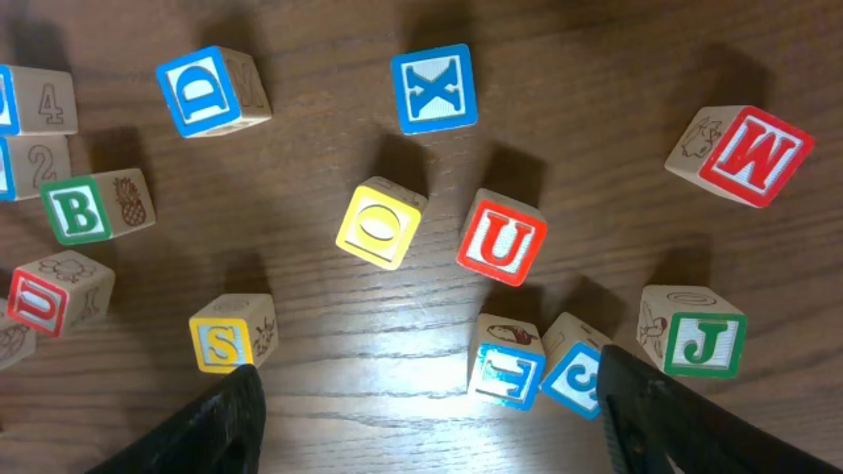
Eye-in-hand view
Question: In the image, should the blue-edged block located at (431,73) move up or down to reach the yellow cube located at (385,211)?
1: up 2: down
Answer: 2: down

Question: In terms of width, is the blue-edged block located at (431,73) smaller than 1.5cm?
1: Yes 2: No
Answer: 2: No

